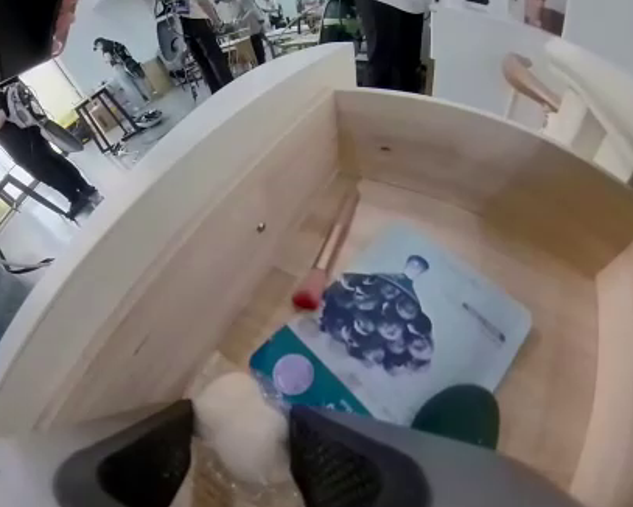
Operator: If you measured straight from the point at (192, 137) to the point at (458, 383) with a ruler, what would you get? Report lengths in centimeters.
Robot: 18.2 centimeters
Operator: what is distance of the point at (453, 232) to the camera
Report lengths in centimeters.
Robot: 17.7 centimeters
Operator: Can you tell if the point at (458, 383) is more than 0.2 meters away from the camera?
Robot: no
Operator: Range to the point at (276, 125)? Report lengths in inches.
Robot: 5.1 inches
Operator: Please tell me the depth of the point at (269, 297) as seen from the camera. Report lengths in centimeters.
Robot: 15.3 centimeters
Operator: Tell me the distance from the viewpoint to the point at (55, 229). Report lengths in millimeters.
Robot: 1276 millimeters
